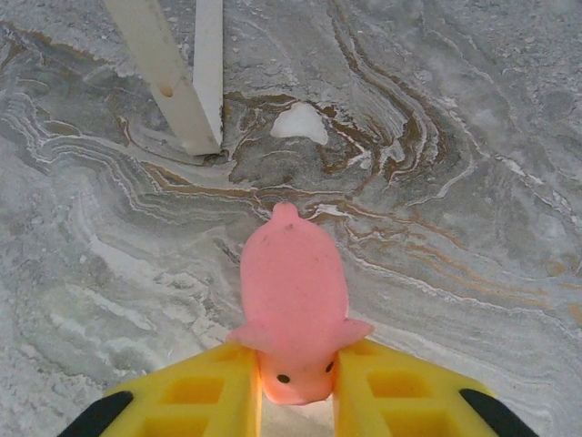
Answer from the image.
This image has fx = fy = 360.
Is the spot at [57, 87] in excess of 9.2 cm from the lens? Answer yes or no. yes
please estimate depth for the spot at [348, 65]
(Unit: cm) 14.4 cm.
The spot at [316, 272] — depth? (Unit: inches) Its depth is about 3.5 in.
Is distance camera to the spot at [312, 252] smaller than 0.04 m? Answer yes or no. no
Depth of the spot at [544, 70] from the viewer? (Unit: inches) About 5.5 in.
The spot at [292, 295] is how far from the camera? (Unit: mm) Roughly 84 mm from the viewpoint.
